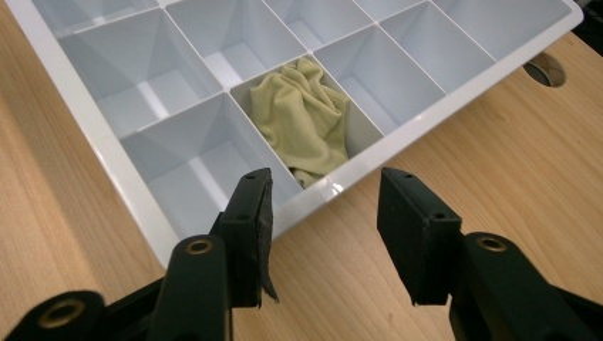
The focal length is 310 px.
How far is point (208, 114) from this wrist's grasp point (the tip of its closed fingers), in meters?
0.10

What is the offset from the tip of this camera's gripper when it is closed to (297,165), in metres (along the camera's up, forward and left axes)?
(0.009, 0.062, 0.011)

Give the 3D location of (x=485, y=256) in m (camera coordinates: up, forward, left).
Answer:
(-0.017, 0.061, -0.037)

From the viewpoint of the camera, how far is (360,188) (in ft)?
0.72

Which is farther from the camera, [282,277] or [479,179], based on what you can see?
[479,179]

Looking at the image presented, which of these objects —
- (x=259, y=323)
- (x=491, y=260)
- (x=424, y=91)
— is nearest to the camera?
(x=491, y=260)

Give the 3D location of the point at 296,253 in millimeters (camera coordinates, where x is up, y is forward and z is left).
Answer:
(-52, 194, 3)

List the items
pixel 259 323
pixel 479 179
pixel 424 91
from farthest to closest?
pixel 479 179
pixel 424 91
pixel 259 323

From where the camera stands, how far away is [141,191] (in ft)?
0.37

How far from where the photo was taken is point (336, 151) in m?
0.20

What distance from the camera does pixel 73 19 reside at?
0.744 feet

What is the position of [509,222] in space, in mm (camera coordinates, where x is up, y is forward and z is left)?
(-39, 231, -157)

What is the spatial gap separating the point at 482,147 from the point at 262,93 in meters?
0.19

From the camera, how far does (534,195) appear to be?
0.24m

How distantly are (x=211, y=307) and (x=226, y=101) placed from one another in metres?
0.14

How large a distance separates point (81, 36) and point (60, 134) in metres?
0.07

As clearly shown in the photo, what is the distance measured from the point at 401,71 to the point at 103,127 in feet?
0.60

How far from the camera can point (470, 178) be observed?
240mm

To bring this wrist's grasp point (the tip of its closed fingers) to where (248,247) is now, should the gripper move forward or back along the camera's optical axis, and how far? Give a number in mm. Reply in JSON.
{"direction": "back", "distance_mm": 41}

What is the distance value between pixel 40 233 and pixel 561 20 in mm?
353

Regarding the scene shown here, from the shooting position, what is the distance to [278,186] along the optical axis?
0.17 metres

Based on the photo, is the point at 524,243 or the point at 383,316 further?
the point at 524,243

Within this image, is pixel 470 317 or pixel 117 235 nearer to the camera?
pixel 470 317

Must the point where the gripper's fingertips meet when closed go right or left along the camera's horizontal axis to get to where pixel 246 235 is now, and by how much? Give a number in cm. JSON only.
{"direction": "left", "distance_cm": 2.1}

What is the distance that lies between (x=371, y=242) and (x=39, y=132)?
22.7 centimetres

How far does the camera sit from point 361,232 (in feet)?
0.68

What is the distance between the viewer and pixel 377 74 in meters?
0.23
